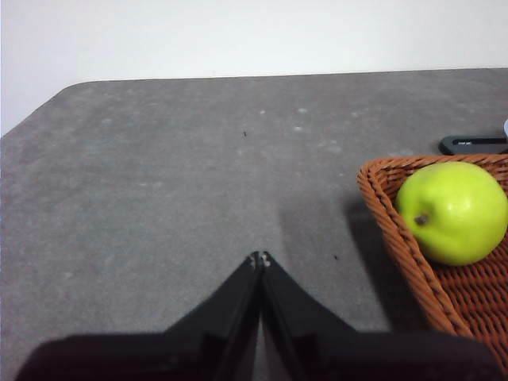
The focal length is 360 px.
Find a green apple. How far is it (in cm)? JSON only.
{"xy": [452, 204], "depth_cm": 23.0}
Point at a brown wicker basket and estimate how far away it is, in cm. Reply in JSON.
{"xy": [463, 301], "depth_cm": 24.1}
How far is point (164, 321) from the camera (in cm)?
24.7
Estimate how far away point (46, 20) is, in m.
0.658
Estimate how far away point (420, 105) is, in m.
0.583
